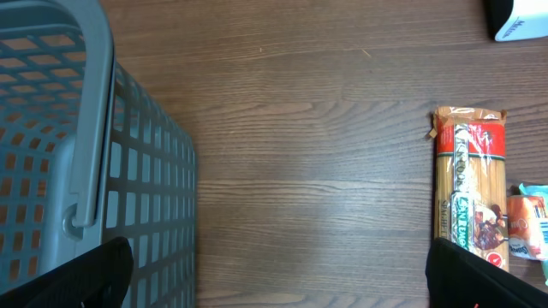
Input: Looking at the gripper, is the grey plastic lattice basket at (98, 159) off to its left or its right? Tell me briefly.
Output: It's left for the grey plastic lattice basket.
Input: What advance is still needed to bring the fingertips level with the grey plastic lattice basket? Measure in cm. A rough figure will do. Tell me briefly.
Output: About 7 cm along the axis.
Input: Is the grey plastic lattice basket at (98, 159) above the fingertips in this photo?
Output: Yes.
